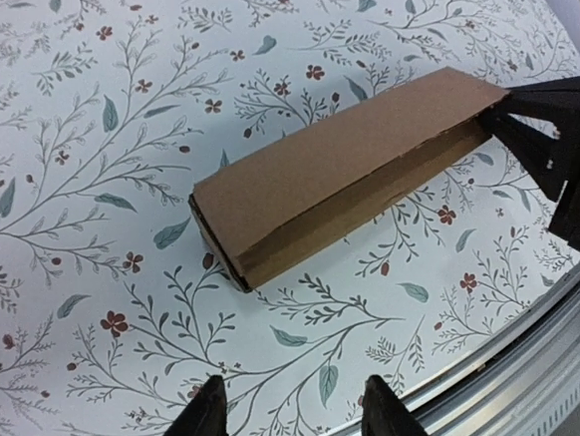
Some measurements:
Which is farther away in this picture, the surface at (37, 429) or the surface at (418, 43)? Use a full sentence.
Between the surface at (418, 43) and the surface at (37, 429), the one that lies farther from the camera is the surface at (418, 43).
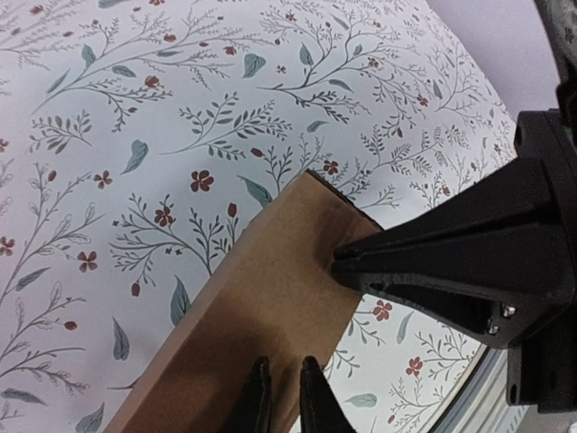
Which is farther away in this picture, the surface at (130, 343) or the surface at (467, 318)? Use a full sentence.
Between the surface at (467, 318) and the surface at (130, 343), the one that lies farther from the camera is the surface at (130, 343).
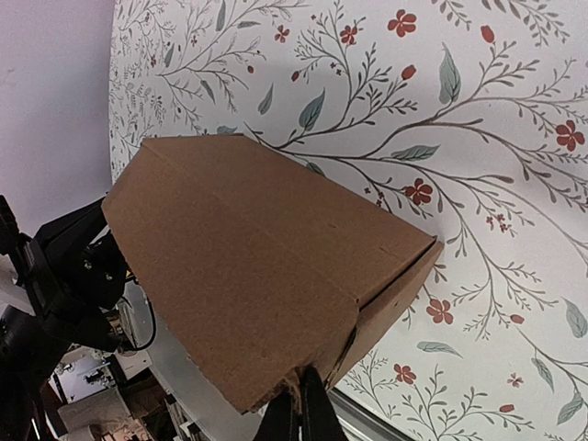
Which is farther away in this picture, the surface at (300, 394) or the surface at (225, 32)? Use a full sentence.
Between the surface at (225, 32) and the surface at (300, 394), the one that lies farther from the camera is the surface at (225, 32).
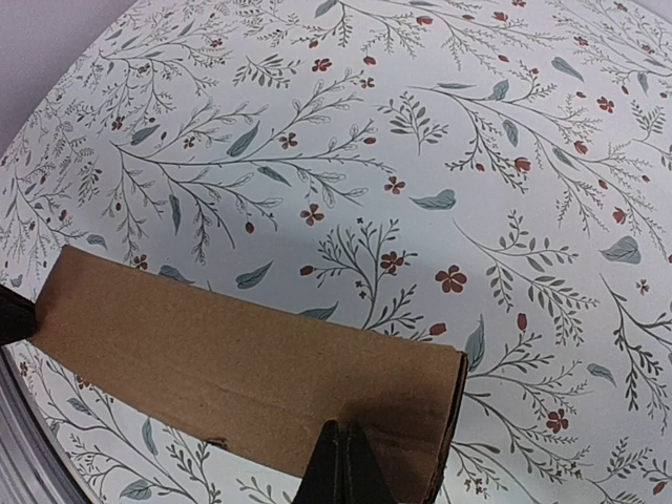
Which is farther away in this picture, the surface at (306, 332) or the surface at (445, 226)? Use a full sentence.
Between the surface at (445, 226) and the surface at (306, 332), the one that lies farther from the camera is the surface at (445, 226).
